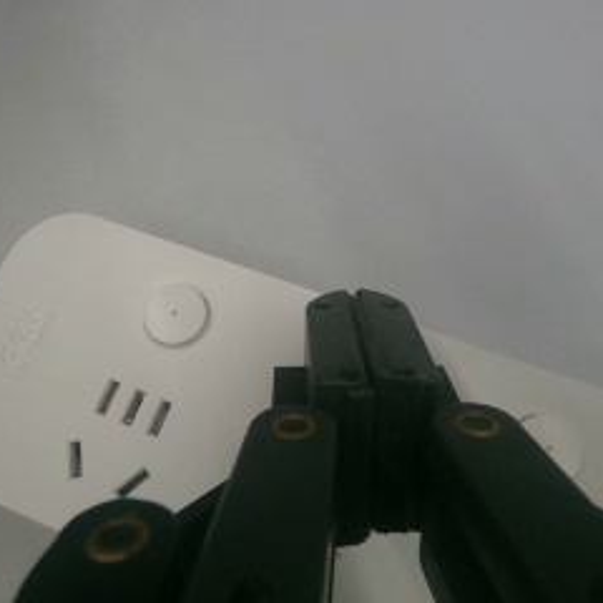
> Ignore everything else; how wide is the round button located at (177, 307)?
Around 0.6 inches.
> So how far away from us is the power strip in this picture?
Around 4.8 inches.
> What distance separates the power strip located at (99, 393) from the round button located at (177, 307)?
Around 1.0 inches.
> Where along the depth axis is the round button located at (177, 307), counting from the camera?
Around 5.0 inches.
